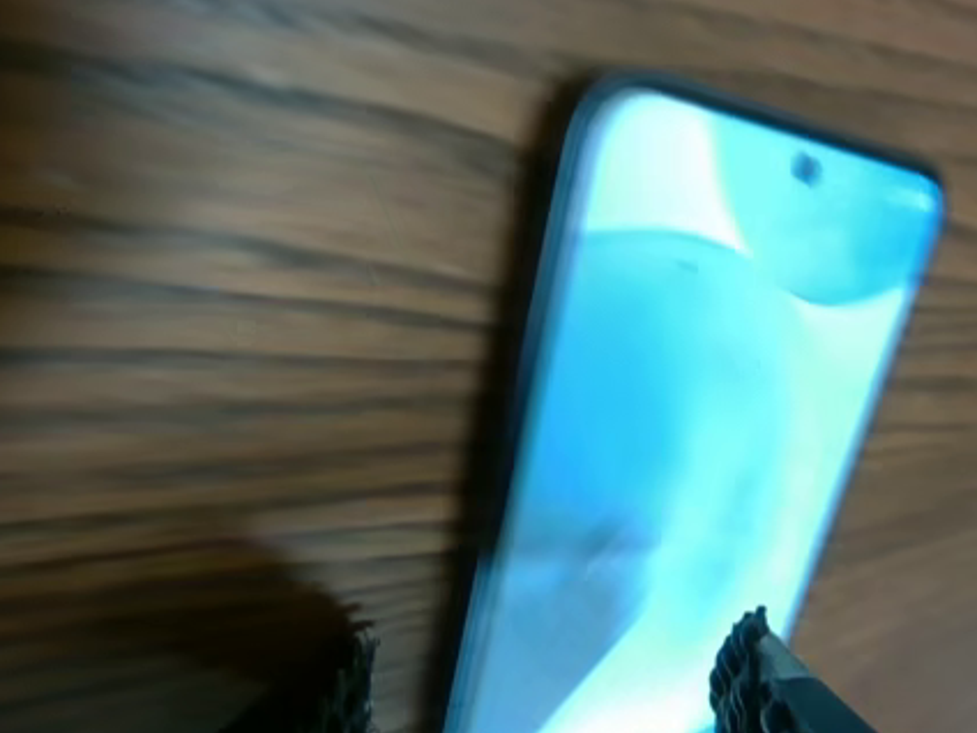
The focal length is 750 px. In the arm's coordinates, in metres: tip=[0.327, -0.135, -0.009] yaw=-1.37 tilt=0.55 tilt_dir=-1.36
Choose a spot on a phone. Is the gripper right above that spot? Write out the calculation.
Phone: at (699, 429)
Going straight down, the gripper lands at: (496, 658)
Error right in the picture: about 0.033 m
Error up in the picture: about 0.025 m
Picture right, in the arm's axes = (cos(yaw), sin(yaw)) = (cos(-1.37), sin(-1.37)) = (0.199, -0.980)
Picture up, in the arm's axes = (-sin(yaw), cos(yaw)) = (0.980, 0.199)
Move = error right * picture right + error up * picture up = 0.033 * (0.199, -0.980) + 0.025 * (0.980, 0.199) = (0.031, -0.027) m
Target = tip + move = (0.327, -0.135) + (0.031, -0.027) = (0.358, -0.162) m
Length of the move = sqrt(0.031^2 + (-0.027)^2) = 0.041 m
Lined up (within 0.02 m)? 0.041 >= 0.02, so no
